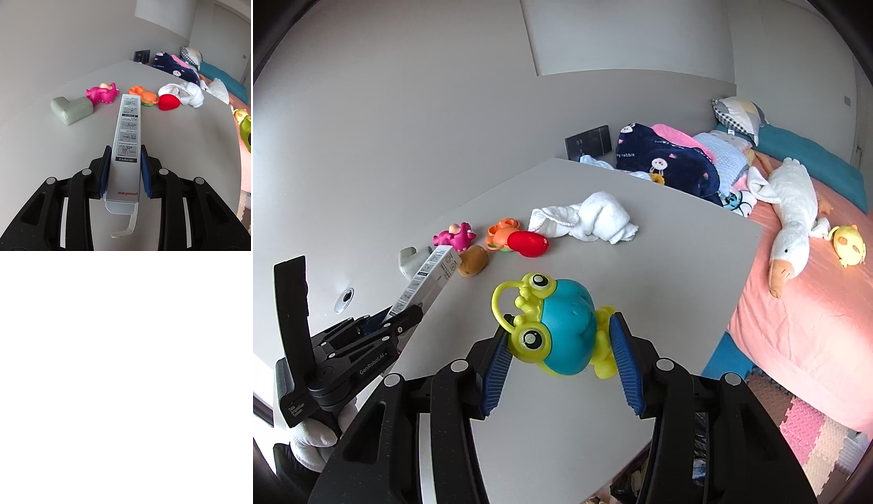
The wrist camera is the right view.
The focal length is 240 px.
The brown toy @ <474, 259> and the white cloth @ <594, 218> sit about 16 cm from each other.
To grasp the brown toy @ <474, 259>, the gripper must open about 5 cm.
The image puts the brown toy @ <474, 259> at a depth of 29 cm.
